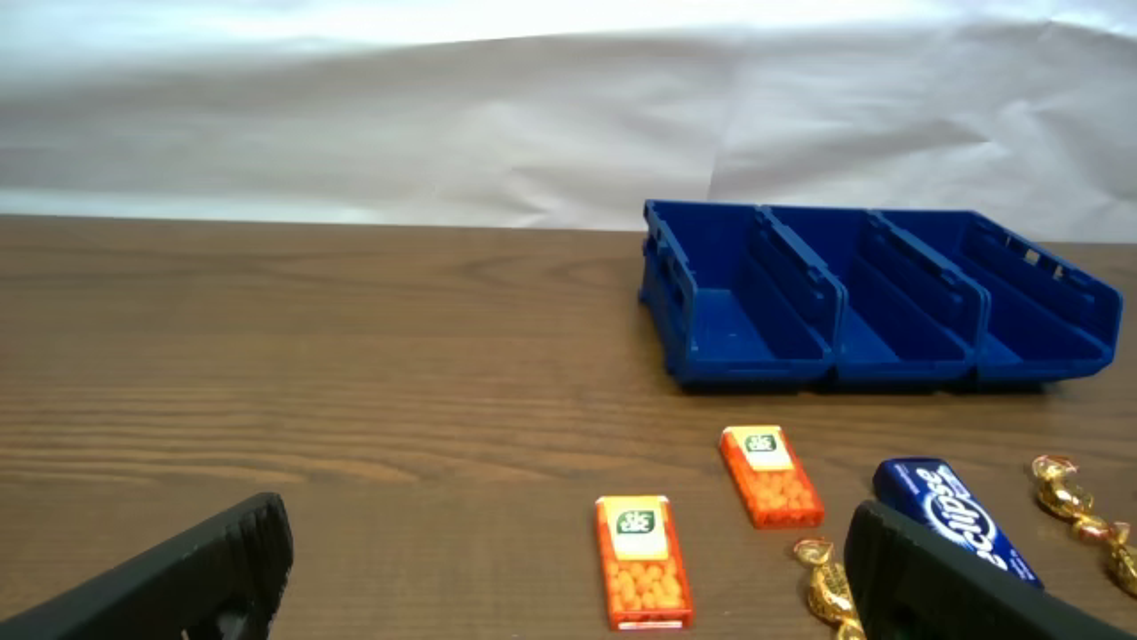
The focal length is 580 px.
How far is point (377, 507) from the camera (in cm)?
29.7
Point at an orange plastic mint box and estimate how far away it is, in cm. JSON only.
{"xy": [645, 576], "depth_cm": 26.4}
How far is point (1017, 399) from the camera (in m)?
0.408
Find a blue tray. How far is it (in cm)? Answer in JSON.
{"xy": [800, 294], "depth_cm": 39.7}
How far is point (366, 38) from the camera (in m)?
0.501
